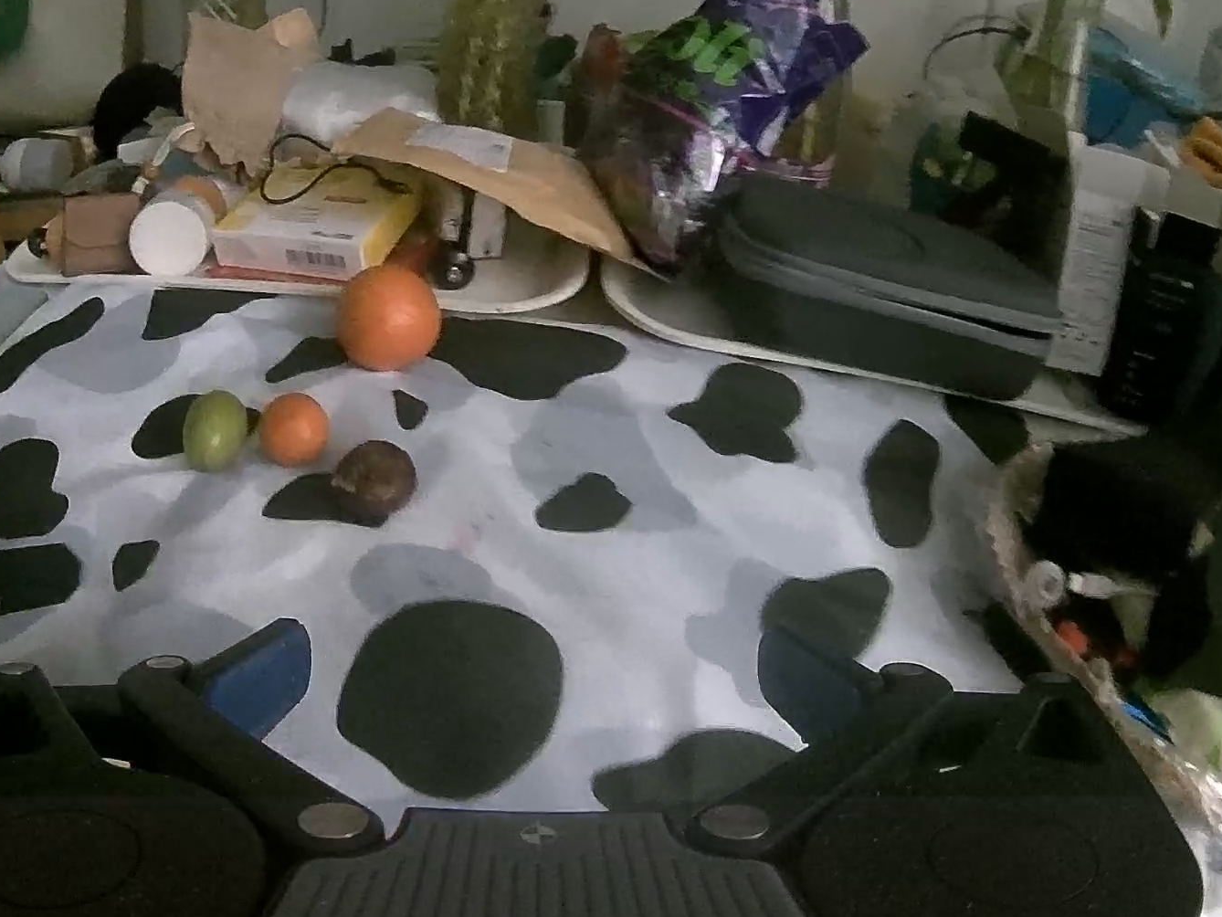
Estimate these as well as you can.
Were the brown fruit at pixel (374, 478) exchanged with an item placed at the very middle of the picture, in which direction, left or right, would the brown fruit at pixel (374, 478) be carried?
Right.
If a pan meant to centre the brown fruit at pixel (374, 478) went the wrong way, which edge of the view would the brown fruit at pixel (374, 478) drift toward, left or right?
Left.
